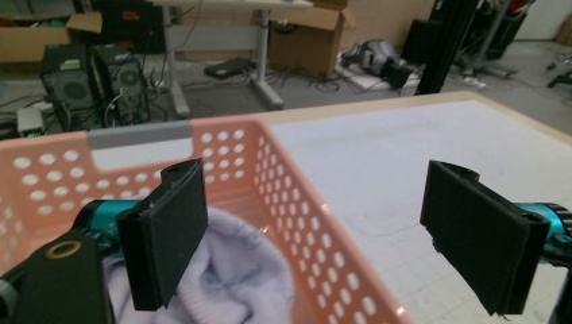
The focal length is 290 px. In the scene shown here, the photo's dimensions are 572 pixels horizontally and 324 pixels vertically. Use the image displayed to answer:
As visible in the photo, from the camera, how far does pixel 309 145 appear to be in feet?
1.336

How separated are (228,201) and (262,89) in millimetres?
1759

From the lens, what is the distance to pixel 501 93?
8.615 ft

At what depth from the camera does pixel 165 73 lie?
204.6cm

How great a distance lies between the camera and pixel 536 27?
159.80 inches

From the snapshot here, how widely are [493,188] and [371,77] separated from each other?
7.448 feet

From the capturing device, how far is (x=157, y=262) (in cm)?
6.6

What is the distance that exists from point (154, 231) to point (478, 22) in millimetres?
4132

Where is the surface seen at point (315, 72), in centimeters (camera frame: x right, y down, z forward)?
(23.4, -73.1, 238.9)

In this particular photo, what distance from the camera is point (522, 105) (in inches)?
96.08

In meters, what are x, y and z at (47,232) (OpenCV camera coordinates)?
(-0.205, 0.061, 0.249)

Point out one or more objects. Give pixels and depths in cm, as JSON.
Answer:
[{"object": "pale cloth", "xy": [236, 277], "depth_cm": 21.9}]

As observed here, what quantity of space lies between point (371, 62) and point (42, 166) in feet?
8.402

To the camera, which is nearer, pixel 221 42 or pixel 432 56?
pixel 432 56

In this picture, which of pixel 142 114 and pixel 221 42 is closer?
pixel 142 114

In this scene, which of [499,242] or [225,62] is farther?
[225,62]

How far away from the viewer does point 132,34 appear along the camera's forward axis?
6.806 feet

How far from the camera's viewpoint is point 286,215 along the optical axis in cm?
24.4
